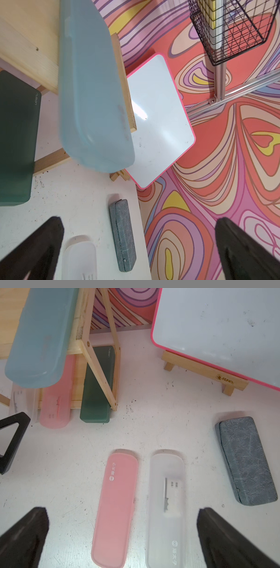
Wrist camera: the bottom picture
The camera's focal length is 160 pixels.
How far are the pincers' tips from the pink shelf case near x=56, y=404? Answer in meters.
approx. 0.374 meters
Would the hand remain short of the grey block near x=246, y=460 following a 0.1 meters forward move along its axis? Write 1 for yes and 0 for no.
1
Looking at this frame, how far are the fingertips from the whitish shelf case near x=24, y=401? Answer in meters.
approx. 0.446 meters
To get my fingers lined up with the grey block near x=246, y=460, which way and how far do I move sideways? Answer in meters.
0.242 meters to the right
